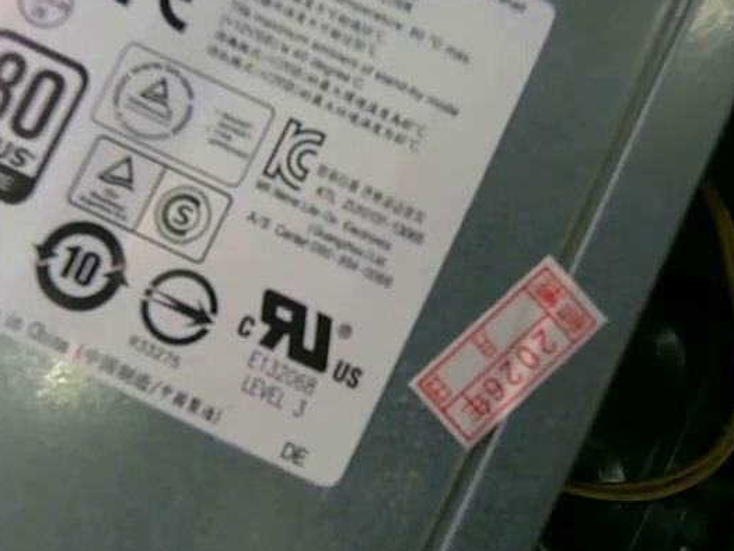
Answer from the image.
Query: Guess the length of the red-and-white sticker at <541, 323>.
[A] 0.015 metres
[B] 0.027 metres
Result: A
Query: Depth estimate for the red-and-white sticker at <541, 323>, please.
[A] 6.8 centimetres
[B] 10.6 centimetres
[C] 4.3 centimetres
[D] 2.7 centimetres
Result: C
